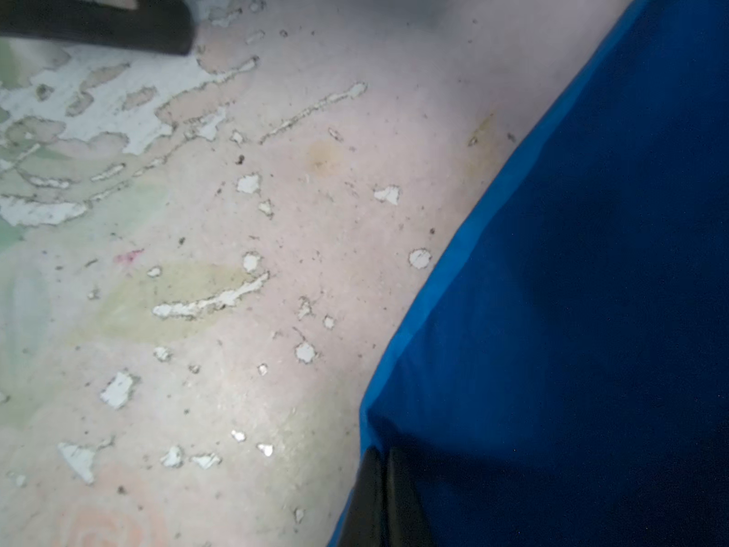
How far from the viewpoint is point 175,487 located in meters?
0.101

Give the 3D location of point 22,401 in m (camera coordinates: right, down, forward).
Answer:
(-0.114, 0.040, 0.108)

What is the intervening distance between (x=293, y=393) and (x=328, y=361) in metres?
0.015

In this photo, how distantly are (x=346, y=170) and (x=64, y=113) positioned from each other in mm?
103

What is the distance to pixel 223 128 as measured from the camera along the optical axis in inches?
4.44

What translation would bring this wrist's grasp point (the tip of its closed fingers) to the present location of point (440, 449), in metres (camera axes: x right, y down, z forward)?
(0.021, -0.001, 0.003)

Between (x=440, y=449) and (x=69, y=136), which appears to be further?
(x=69, y=136)

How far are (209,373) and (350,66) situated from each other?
111mm

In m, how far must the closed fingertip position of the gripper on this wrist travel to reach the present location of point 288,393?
0.034

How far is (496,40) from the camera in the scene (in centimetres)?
10.9

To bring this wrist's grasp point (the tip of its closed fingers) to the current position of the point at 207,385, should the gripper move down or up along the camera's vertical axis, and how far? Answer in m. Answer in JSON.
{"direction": "up", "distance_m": 0.019}

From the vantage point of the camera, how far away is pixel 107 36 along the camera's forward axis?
0.113 meters

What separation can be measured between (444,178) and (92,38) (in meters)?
0.130

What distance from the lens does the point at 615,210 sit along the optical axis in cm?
10.1

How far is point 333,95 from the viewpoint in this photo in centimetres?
11.1

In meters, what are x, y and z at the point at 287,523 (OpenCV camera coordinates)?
(-0.024, 0.075, 0.097)

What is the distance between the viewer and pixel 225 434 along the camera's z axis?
102 millimetres

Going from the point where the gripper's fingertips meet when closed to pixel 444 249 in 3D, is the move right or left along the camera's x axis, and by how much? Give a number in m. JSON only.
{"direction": "right", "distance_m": 0.023}

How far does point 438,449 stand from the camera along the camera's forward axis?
0.096 metres

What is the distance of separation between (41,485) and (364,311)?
11.9 cm

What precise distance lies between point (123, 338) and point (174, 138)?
0.067 m

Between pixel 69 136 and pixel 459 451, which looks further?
pixel 69 136

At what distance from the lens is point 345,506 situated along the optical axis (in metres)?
0.096

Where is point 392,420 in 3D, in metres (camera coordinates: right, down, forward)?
(0.009, 0.044, 0.098)
